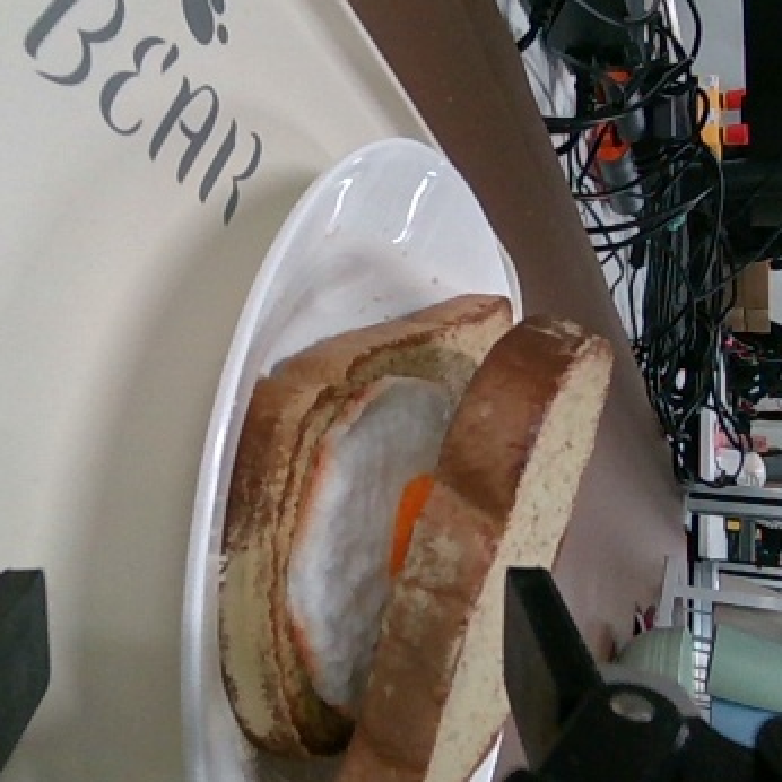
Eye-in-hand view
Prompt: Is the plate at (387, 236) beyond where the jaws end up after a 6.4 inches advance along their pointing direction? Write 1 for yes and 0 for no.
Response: 0

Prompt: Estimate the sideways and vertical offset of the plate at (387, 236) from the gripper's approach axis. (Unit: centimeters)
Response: Shift 2.7 centimeters right and 6.1 centimeters up.

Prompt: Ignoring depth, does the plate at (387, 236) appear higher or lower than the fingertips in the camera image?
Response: In the camera image, the plate at (387, 236) appears higher than the fingertips.

